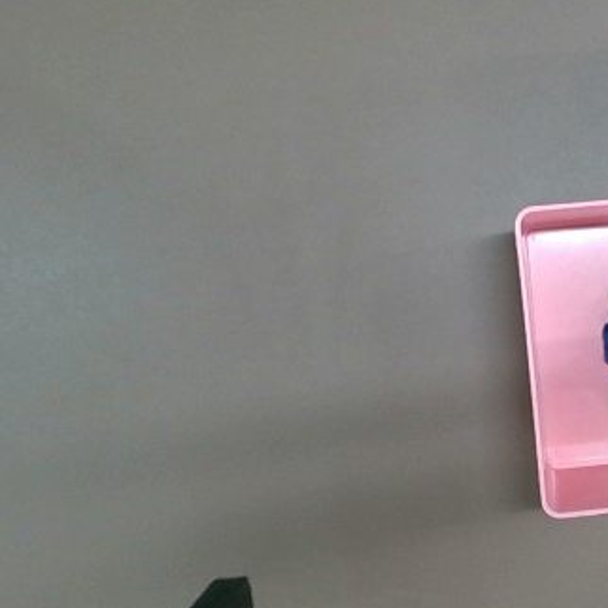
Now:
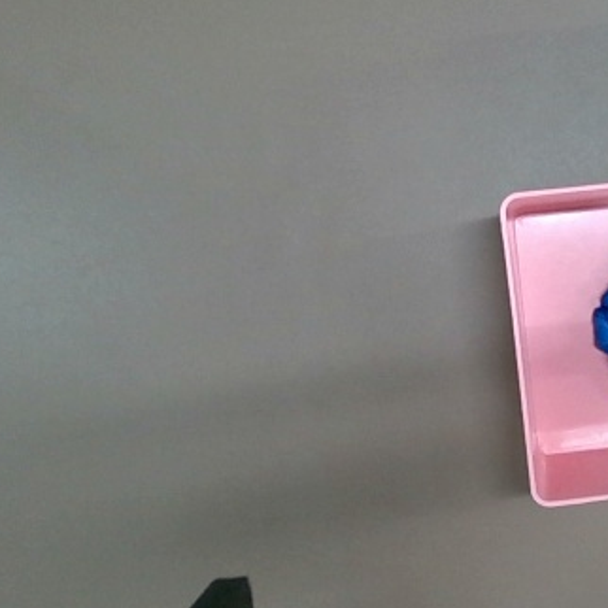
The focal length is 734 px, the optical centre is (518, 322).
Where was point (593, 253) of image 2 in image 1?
[605, 270]
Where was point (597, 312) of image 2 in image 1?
out of view
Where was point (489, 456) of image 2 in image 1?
[500, 469]
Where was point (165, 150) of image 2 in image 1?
[187, 163]
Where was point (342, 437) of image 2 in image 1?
[354, 448]
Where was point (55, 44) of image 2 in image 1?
[84, 60]
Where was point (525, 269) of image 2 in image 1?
[538, 284]
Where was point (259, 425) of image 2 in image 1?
[272, 436]
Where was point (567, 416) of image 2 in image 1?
[577, 430]
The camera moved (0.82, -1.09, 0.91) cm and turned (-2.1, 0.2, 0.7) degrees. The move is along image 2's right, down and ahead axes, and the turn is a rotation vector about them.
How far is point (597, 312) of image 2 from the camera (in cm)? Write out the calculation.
Same point in image 1: out of view, so can't triangulate
Depth ≈ 63.1 cm
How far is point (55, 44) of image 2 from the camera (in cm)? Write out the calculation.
Same point in image 1: (84, 60)
Lens distortion: too large to triangulate
Depth ≈ 60.7 cm
